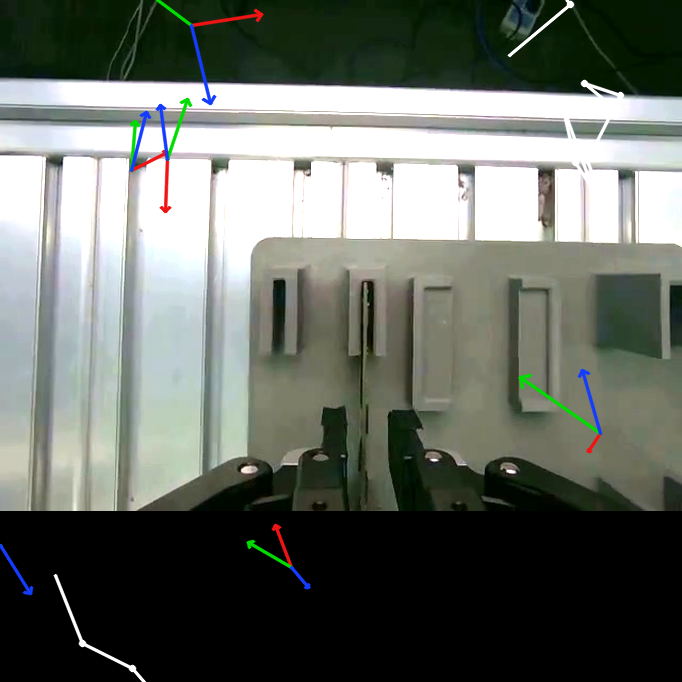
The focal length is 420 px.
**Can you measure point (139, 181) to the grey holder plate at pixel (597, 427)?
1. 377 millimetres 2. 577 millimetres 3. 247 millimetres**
3

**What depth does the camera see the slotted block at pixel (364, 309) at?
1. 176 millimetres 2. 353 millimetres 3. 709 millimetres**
1

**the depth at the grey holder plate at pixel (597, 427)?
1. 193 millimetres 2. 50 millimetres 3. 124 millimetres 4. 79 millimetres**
1

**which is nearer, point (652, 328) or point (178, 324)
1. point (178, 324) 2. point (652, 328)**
2

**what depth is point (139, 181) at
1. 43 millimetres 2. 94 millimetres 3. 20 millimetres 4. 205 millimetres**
4

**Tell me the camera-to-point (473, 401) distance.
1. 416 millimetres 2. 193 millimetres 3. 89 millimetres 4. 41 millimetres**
2

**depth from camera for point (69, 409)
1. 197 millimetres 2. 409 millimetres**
1

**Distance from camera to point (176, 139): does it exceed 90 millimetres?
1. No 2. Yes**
2

